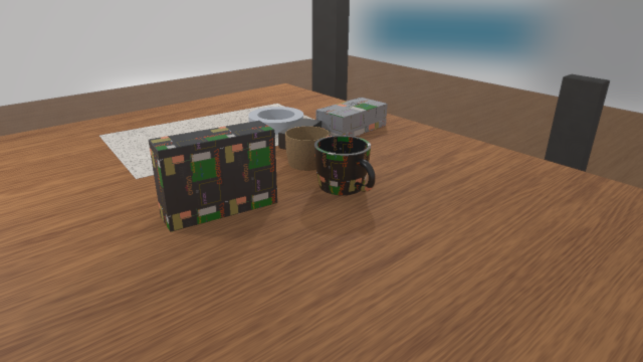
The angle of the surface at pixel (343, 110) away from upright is 90°.
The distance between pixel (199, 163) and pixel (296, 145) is 20 cm.
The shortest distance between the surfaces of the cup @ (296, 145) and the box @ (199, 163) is 9 cm.
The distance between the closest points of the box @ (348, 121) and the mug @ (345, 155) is 15 cm.
